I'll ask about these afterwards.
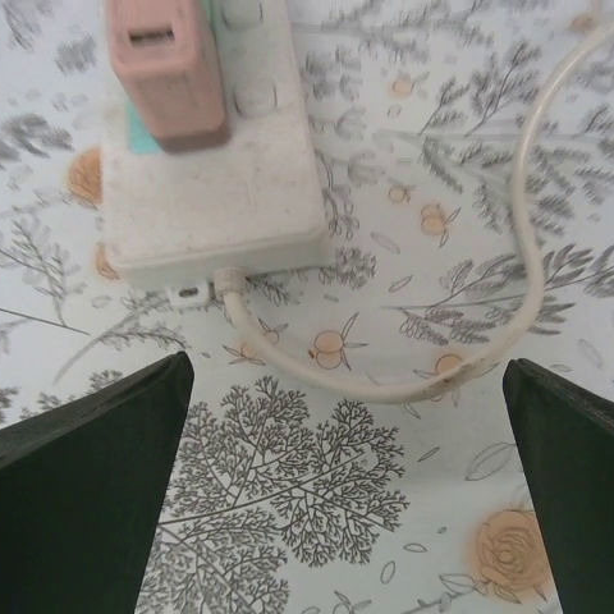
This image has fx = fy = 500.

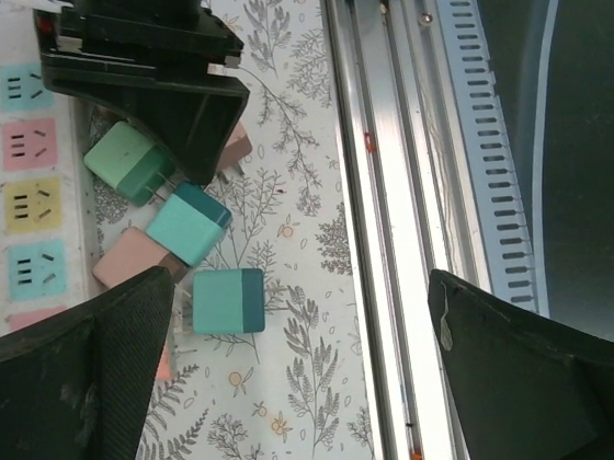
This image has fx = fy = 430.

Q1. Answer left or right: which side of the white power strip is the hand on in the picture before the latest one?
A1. right

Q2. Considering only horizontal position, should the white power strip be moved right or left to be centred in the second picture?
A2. right

